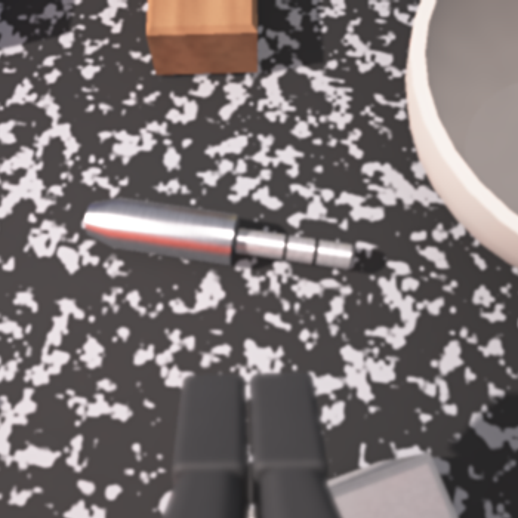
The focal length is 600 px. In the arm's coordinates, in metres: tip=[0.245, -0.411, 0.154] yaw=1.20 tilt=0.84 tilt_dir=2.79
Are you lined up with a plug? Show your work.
Plug: at (202, 234)
Going straight down, the gripper lands at: (252, 440)
Offset right in the picture ≈ -0.010 m
Offset up in the picture ≈ 0.049 m
Picture right, in the arm's axes = (cos(yaw), sin(yaw)) = (cos(1.20), sin(1.20)) = (0.362, 0.932)
Picture up, in the arm's axes = (-sin(yaw), cos(yaw)) = (-0.932, 0.362)
Move = offset right · picture right + offset up · picture up = -0.010 · (0.362, 0.932) + 0.049 · (-0.932, 0.362) = (-0.049, 0.008) m
Goal = tip + move = (0.245, -0.411) + (-0.049, 0.008) = (0.196, -0.403) m
Distance to move = √((-0.049)² + 0.008²) = 0.050 m
Lined up (within 0.02 m)? 0.050 ≥ 0.02, so no
